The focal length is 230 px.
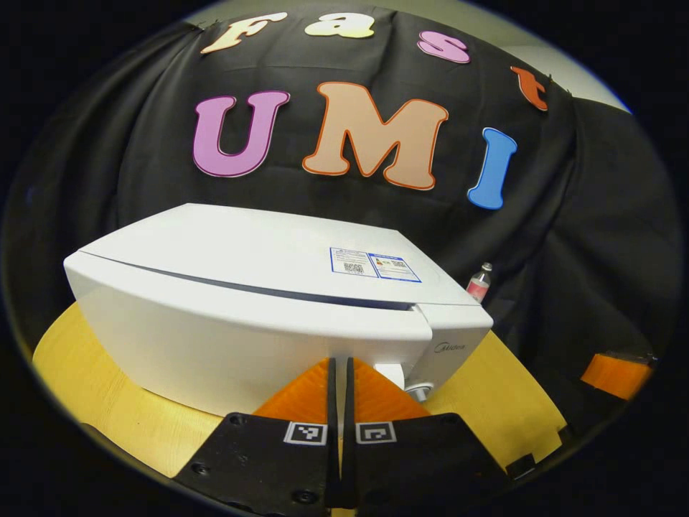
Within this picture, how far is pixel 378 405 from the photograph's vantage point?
8.6cm

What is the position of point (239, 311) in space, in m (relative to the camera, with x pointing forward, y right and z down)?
(0.120, -0.061, 0.035)

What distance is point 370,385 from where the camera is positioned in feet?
0.339

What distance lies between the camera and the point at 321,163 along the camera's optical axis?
549mm

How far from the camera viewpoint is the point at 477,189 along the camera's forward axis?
563 mm

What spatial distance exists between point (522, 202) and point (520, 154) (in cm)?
18.9

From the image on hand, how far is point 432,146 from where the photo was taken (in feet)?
1.683

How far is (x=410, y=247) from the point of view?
308mm

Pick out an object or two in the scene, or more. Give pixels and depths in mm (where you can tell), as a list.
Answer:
- yellow table (91, 373)
- white microwave (255, 316): 121 mm

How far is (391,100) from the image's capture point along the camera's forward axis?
466 mm

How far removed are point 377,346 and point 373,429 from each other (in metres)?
0.072

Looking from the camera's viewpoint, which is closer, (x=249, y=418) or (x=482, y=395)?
(x=249, y=418)

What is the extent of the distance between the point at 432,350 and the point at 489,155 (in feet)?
2.194

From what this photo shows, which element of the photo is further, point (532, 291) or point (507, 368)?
point (532, 291)

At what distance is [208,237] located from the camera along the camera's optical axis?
0.667 feet

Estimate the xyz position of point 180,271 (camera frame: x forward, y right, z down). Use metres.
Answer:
(0.138, -0.121, 0.010)

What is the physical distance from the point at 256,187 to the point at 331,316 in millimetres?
564

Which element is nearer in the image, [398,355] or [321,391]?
[321,391]
